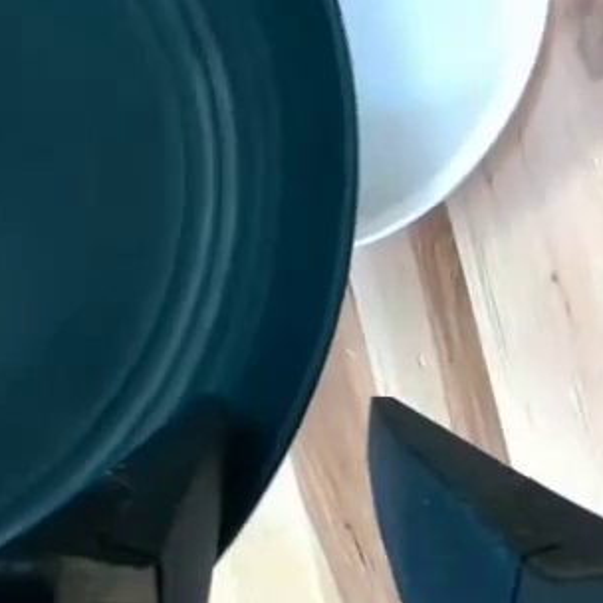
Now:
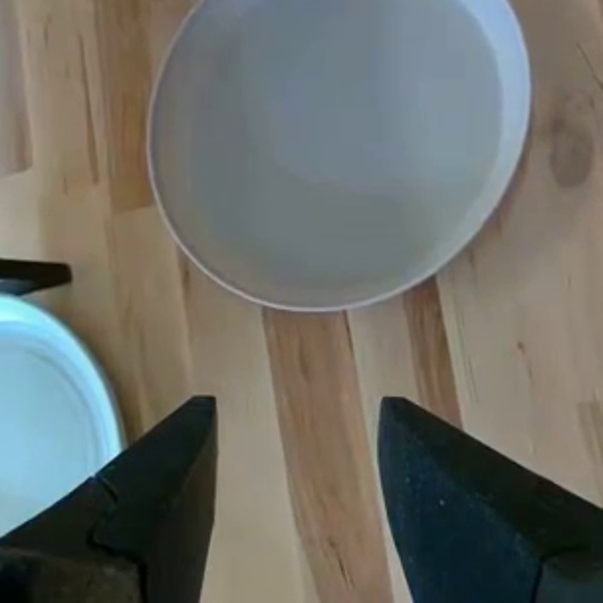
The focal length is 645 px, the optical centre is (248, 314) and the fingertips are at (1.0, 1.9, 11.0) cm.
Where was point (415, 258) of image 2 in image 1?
[420, 184]
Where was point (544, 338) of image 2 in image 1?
[582, 266]
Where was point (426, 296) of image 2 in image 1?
[436, 227]
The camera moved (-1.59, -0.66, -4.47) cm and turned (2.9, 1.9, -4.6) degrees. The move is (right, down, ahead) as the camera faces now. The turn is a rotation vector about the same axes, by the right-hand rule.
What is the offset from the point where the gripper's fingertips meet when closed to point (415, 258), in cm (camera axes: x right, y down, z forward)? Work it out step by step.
Same point in image 1: (420, 184)
Lens distortion: small
With the camera's turn undone = (420, 184) rotated by (-2.9, -1.9, 4.6) degrees = (404, 232)
Parallax in y = 232 - 258 = -26 px
Pixels from centre = 232 - 314 = -82 px
Depth = (focal length * move down - pixels from centre * move ahead) / parallax = (645 * (-0.66) - (-82) * (-4.47)) / (-26) = (-425.7 - 366.54) / (-26) = -792.24 / (-26) = 30.5 cm
Right of the camera = (x - centre x) * depth / focal length = (415 - 248) * 30.5 / 645 = 7.9 cm
Down from the camera = (y - centre y) * depth / focal length = (258 - 314) * 30.5 / 645 = -2.6 cm
Offset = (right, down, depth) - fingertips = (7.9, -2.6, 30.5) - (1.0, 1.9, 11.0) = (6.9, -4.5, 19.5) cm
If I closed now, would that point be between the fingertips? no
